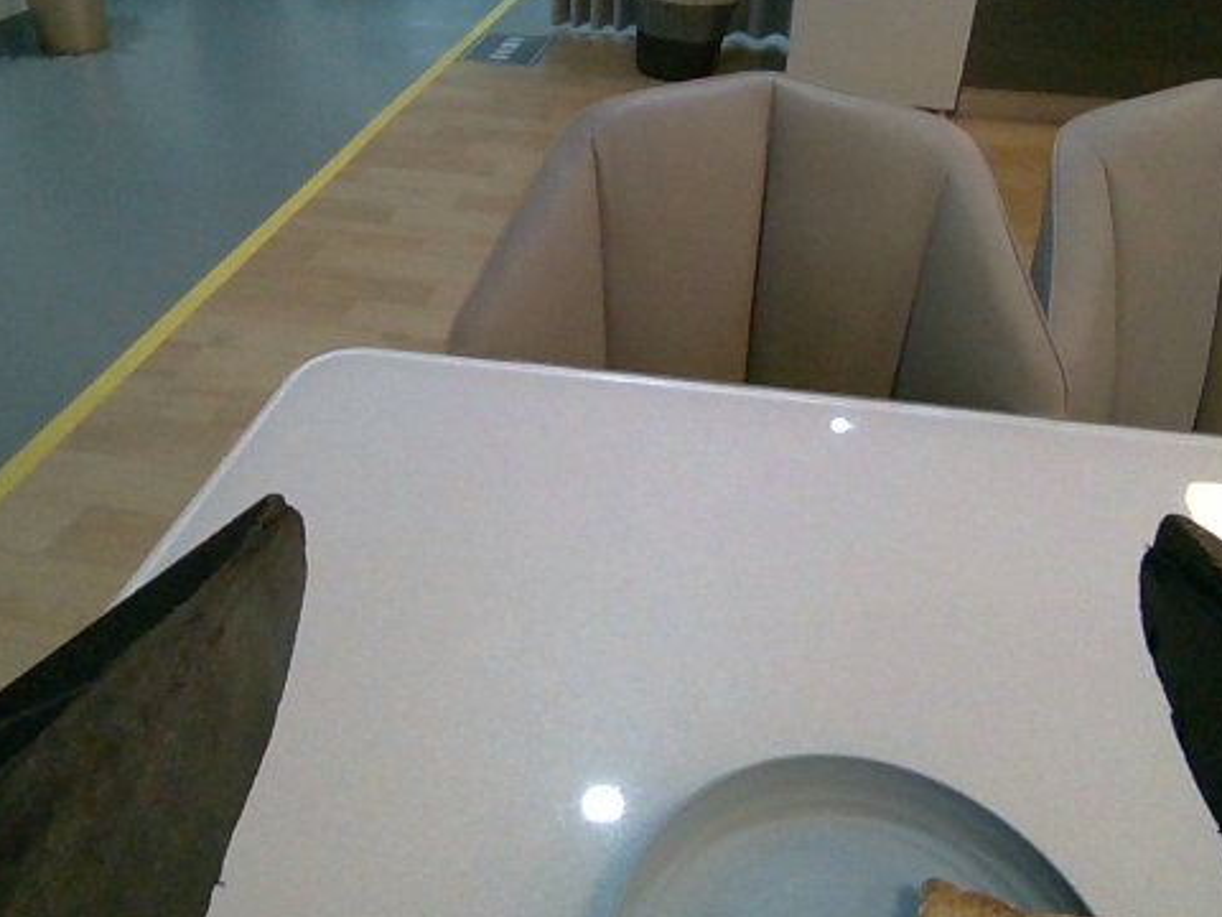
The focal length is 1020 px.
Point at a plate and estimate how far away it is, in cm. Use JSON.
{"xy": [805, 846], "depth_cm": 44.3}
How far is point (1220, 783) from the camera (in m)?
0.089
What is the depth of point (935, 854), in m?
0.437
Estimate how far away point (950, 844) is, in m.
0.440
